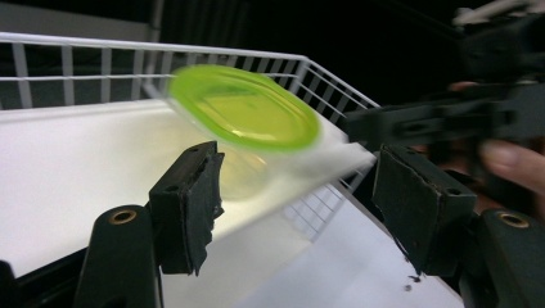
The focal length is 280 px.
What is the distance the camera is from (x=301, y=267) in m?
0.42

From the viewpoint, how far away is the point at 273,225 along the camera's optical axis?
0.44 meters

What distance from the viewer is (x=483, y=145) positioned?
178 mm

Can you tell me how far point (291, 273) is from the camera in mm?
404

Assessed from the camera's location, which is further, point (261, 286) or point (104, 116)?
point (261, 286)

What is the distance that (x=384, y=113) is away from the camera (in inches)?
6.66

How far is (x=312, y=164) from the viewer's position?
0.911 ft

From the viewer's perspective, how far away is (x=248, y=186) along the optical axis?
0.710ft

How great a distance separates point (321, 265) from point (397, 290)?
0.448 feet

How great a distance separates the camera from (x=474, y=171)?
0.19 metres

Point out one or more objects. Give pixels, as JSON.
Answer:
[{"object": "green lid", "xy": [244, 111]}]

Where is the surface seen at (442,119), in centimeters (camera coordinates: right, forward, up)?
(10.3, 16.7, 2.0)

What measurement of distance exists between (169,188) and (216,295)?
0.994 feet

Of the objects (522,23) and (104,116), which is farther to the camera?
(104,116)

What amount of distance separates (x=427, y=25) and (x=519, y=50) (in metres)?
0.92

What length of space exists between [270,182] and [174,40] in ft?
5.74

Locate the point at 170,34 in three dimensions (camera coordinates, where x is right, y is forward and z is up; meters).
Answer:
(-0.614, 1.684, 0.729)

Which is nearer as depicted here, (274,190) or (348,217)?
(274,190)
